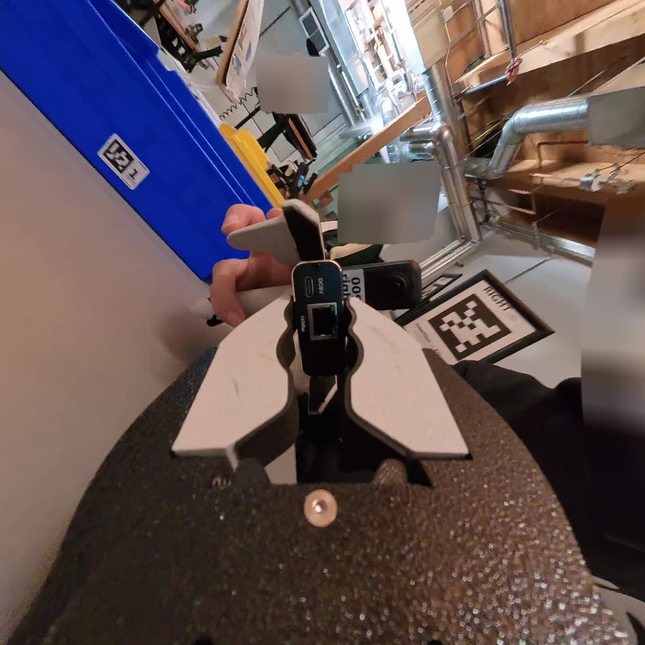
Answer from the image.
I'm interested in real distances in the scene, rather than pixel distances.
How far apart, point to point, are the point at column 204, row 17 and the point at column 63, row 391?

286.1 inches

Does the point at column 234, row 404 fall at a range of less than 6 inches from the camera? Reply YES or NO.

YES

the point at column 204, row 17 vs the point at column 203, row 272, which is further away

the point at column 204, row 17

